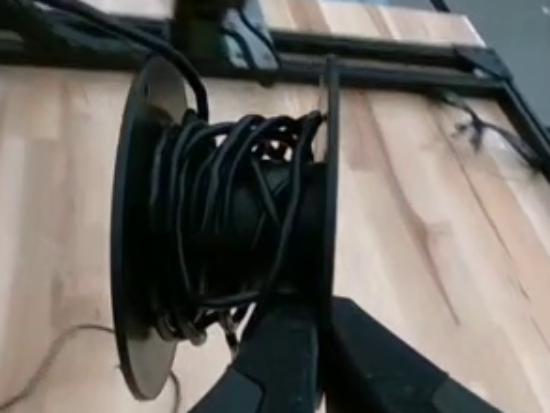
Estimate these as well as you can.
Prompt: Distance between pixel (515, 400) and pixel (177, 226) please
Measure in centimeters.
Response: 41.0 cm.

Prompt: What's the as-the-crow-flies distance from pixel (224, 183) to pixel (261, 8) in centimeters?
Response: 58.1 cm.

Prompt: Can you measure pixel (151, 158) to pixel (535, 209) in centimeters?
Response: 56.0 cm.

Prompt: Which is further into the scene, pixel (535, 209) or pixel (515, 400)?
Response: Pixel (535, 209).

Prompt: Pixel (261, 8) — depth in centimeters?
Response: 66.6 cm.

